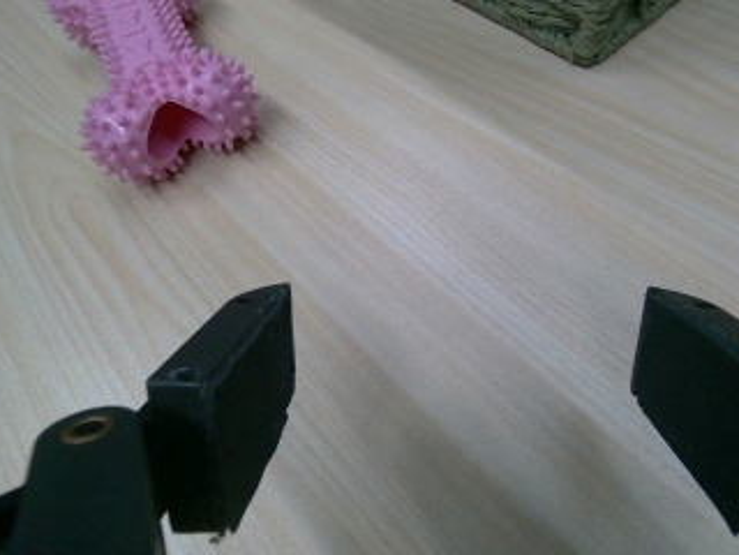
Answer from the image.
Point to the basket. column 571, row 24
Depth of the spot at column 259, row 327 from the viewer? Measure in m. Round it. 0.08
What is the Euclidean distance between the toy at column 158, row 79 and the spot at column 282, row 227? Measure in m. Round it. 0.06
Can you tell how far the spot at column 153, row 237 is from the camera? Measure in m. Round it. 0.18
